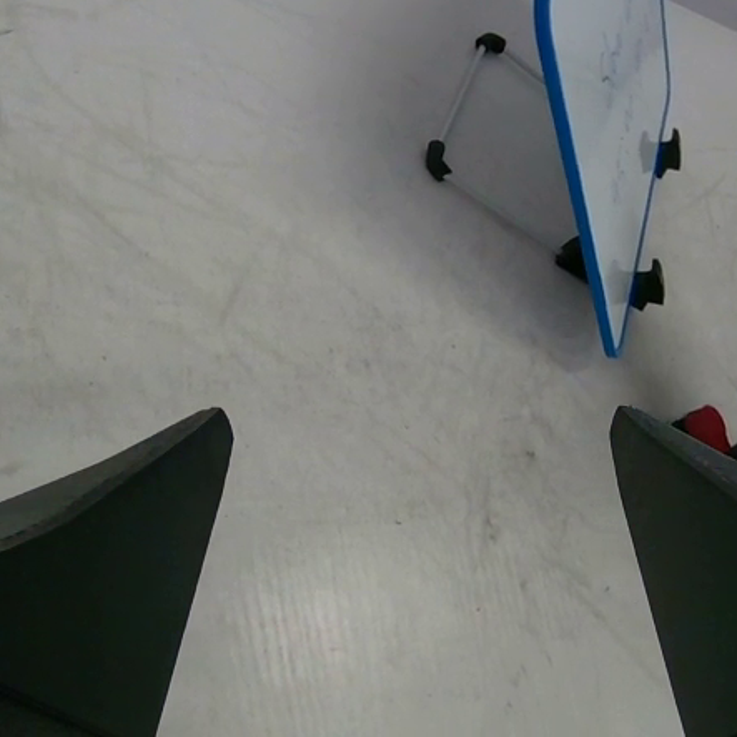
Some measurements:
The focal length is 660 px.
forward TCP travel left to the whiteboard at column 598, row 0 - 24 centimetres
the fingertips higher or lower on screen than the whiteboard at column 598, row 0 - lower
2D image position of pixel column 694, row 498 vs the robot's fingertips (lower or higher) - lower
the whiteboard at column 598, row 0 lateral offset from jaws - 8 centimetres to the right
